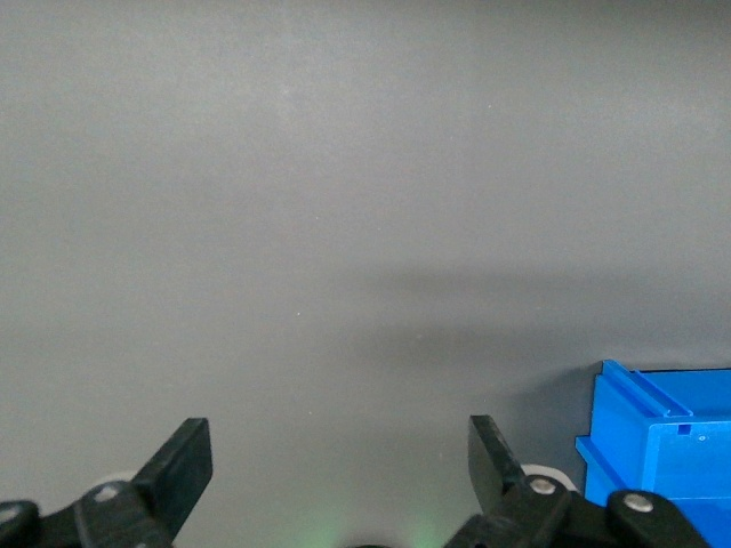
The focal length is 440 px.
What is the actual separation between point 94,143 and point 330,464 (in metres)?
0.515

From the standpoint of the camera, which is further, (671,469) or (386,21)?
(671,469)

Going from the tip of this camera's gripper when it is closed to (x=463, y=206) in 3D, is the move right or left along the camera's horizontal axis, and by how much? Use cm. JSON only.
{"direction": "right", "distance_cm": 12.4}

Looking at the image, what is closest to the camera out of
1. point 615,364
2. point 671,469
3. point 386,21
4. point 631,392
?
point 386,21

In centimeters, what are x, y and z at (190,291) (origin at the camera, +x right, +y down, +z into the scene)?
(-22.9, 1.6, 56.5)

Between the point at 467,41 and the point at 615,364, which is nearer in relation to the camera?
the point at 467,41

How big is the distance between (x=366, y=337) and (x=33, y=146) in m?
0.461

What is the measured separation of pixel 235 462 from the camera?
2.062 feet

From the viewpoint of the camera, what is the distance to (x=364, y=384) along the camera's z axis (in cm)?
59.7

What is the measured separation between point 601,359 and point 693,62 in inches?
14.41

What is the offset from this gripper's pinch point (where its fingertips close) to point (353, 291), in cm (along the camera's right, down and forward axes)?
(-0.9, -4.6, 40.0)

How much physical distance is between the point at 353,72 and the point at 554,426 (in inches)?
20.83

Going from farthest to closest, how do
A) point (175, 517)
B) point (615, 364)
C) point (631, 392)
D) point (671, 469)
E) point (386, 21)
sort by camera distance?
1. point (671, 469)
2. point (615, 364)
3. point (631, 392)
4. point (386, 21)
5. point (175, 517)

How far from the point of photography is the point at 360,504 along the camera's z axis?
0.645 metres

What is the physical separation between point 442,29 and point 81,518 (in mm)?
531

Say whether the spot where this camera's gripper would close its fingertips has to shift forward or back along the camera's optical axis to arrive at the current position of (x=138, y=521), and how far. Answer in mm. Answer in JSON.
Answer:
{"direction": "back", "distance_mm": 71}

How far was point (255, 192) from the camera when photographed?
533 millimetres

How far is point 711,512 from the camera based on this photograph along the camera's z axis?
24.62 inches

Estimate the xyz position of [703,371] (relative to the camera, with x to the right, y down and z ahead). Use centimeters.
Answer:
(44.2, 12.3, 58.0)

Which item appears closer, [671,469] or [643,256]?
[643,256]

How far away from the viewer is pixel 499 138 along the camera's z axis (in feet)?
1.691

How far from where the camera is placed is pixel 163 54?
1.622 ft

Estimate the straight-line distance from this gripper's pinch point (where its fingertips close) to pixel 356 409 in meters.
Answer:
0.457

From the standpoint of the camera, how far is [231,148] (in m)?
0.520

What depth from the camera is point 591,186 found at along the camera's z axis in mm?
529

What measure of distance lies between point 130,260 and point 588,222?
22.51 inches

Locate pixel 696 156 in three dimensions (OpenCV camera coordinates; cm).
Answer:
(38.7, -14.4, 51.9)
